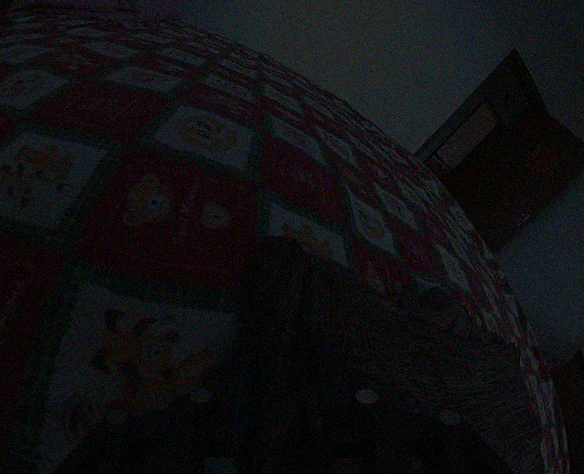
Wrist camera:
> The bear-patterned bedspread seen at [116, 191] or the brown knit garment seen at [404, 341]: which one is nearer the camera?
the bear-patterned bedspread
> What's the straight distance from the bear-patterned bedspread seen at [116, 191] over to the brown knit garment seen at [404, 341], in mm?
206 millimetres
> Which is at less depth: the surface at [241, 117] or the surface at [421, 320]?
the surface at [421, 320]
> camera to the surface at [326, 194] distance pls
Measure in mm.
272 millimetres
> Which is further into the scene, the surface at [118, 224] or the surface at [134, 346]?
the surface at [118, 224]
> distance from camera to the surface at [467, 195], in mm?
2511 millimetres
